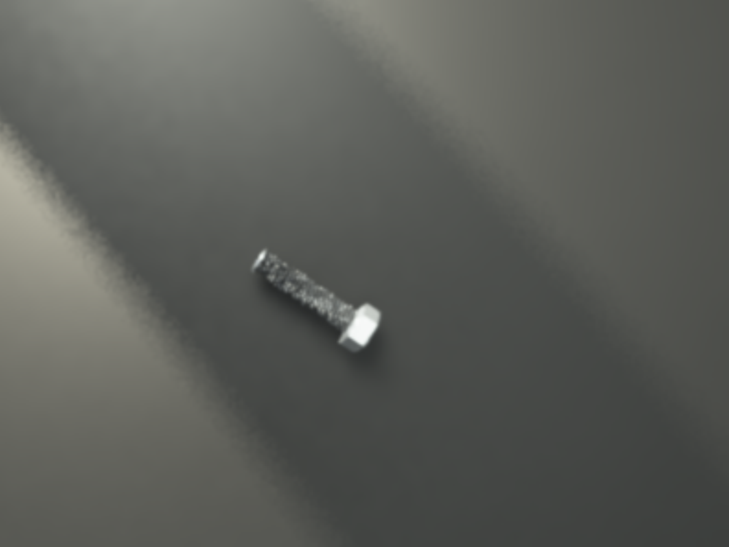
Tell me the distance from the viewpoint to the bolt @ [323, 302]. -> 6.7 inches, roughly.
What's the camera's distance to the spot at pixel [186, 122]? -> Approximately 6.7 inches.
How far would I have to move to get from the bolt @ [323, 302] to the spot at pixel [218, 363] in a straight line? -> Close to 1.5 inches.
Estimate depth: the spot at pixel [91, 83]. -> The depth is 6.5 inches.
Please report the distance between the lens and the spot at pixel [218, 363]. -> Roughly 6.9 inches from the viewpoint.
